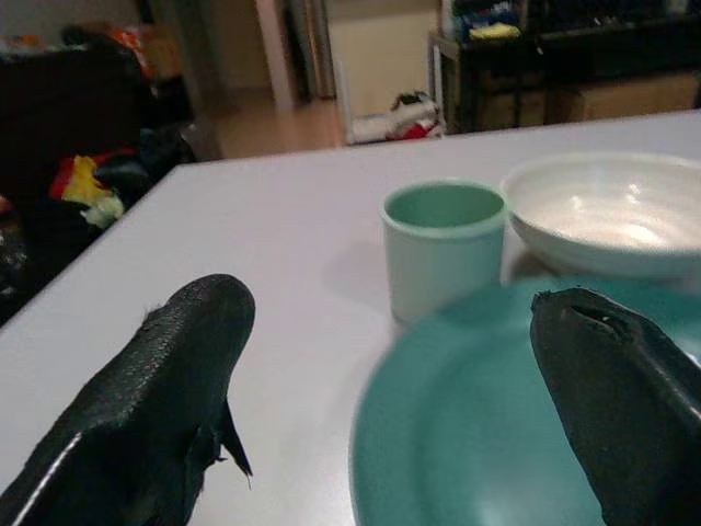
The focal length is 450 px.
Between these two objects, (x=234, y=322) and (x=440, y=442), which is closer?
(x=234, y=322)

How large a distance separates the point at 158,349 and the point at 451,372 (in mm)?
197

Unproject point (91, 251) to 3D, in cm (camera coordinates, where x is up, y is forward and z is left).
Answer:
(1.2, 47.4, 28.6)

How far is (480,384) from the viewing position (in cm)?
24.2

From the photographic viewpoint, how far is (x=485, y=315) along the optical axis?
0.27 meters

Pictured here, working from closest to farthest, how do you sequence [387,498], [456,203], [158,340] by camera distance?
[158,340], [387,498], [456,203]

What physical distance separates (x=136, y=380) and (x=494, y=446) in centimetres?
19.5

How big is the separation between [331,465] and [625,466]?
0.561 ft

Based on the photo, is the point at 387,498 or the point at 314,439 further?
the point at 314,439

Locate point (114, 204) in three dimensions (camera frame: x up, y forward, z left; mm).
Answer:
(148, 1122, 617)

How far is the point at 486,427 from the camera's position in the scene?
0.737 ft

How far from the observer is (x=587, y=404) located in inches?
3.18

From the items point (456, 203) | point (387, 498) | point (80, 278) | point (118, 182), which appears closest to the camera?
point (387, 498)

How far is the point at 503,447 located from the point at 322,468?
0.09m

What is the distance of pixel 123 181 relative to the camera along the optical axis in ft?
3.76

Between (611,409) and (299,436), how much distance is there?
19.0 cm

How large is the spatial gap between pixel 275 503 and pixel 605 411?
17.4 centimetres

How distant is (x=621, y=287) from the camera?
27.7 cm

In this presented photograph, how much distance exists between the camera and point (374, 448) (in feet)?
0.66

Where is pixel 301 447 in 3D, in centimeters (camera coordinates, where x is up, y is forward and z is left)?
(-9.5, 23.0, 2.9)

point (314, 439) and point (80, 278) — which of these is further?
point (80, 278)

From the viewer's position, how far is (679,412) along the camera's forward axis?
0.203ft

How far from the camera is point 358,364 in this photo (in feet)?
0.91
